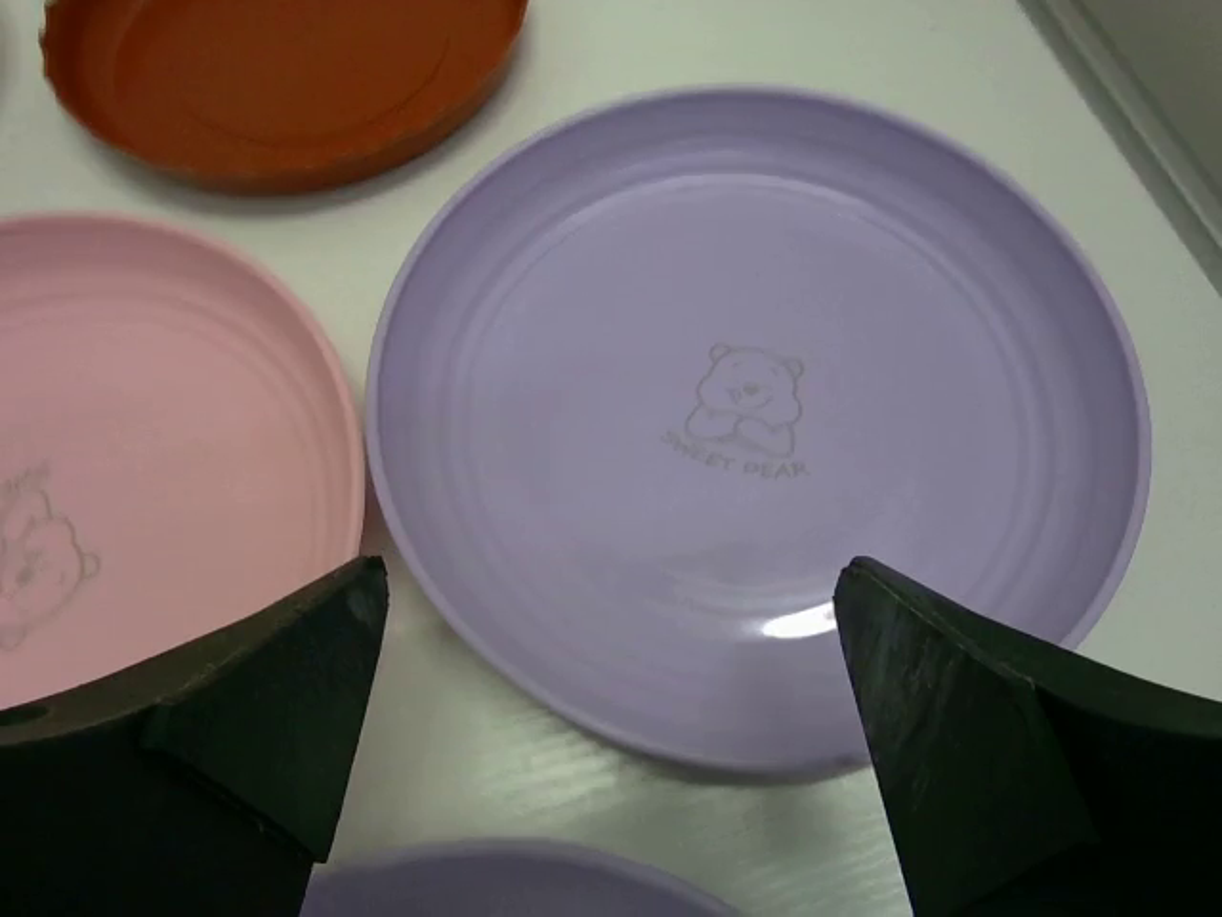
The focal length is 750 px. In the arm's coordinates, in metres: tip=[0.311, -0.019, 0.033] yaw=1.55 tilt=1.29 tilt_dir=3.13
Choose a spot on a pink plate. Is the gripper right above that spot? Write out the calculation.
Pink plate: at (155, 440)
Where the gripper would land: (620, 626)
Gap right in the picture: about -0.131 m
Gap up in the picture: about 0.054 m
Picture right, in the arm's axes = (cos(yaw), sin(yaw)) = (cos(1.55), sin(1.55)) = (0.021, 1.000)
Picture up, in the arm's axes = (-sin(yaw), cos(yaw)) = (-1.000, 0.021)
Move = gap right * picture right + gap up * picture up = -0.131 * (0.021, 1.000) + 0.054 * (-1.000, 0.021) = (-0.057, -0.130) m
New position = tip + move = (0.311, -0.019) + (-0.057, -0.130) = (0.254, -0.149) m
Length of the move = sqrt((-0.057)^2 + (-0.130)^2) = 0.142 m
Lined up (within 0.02 m)? 0.142 >= 0.02, so no
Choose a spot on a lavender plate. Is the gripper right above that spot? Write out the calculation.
Lavender plate: at (764, 402)
Where the gripper would land: (620, 626)
Gap right in the picture: about 0.042 m
Gap up in the picture: about 0.064 m
Picture right, in the arm's axes = (cos(yaw), sin(yaw)) = (cos(1.55), sin(1.55)) = (0.021, 1.000)
Picture up, in the arm's axes = (-sin(yaw), cos(yaw)) = (-1.000, 0.021)
Move = gap right * picture right + gap up * picture up = 0.042 * (0.021, 1.000) + 0.064 * (-1.000, 0.021) = (-0.063, 0.043) m
New position = tip + move = (0.311, -0.019) + (-0.063, 0.043) = (0.248, 0.024) m
Length of the move = sqrt((-0.063)^2 + 0.043^2) = 0.076 m
Lined up (within 0.02 m)? 0.076 >= 0.02, so no
